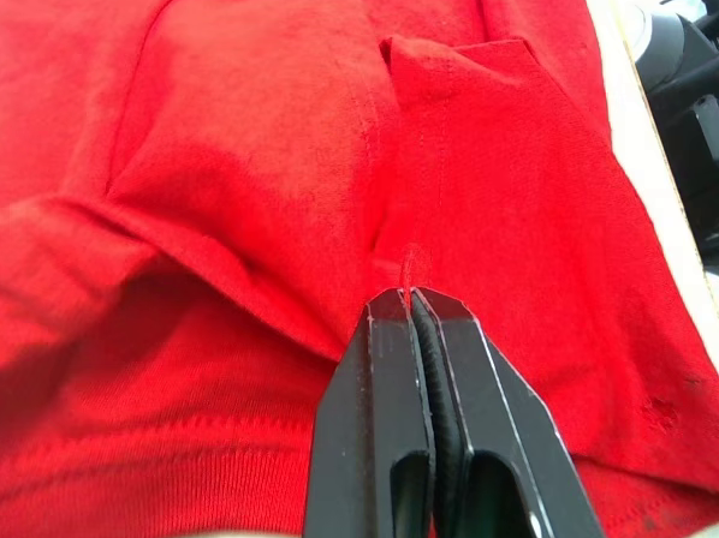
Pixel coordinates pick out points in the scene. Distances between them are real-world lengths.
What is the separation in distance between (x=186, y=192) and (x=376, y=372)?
5.7 centimetres

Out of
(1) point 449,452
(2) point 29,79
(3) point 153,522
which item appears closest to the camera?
(1) point 449,452

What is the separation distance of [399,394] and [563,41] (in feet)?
0.446

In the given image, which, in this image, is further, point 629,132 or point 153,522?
point 629,132

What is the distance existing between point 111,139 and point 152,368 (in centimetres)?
6.0

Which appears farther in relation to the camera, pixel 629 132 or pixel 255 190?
pixel 629 132

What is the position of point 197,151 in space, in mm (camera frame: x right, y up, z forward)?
(-33, 24, 95)

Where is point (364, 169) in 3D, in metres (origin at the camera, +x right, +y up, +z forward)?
(0.001, 0.023, 0.109)

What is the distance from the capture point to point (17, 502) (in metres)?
0.085

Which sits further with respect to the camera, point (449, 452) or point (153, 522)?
point (153, 522)

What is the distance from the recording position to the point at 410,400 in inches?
2.44

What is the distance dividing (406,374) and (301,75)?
3.04 inches

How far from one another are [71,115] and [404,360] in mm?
113

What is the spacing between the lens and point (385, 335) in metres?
0.071

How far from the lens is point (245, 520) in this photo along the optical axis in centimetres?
8.9

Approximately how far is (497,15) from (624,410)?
122mm

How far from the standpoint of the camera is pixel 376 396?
6.1 cm

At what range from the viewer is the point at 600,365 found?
0.104m

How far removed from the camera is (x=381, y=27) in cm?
14.0

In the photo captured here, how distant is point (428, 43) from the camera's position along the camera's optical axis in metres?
0.133

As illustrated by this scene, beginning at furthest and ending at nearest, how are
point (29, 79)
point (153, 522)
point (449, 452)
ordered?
point (29, 79)
point (153, 522)
point (449, 452)

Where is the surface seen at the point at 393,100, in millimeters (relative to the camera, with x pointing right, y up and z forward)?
(9, 43, 120)

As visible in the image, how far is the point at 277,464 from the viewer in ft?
0.302
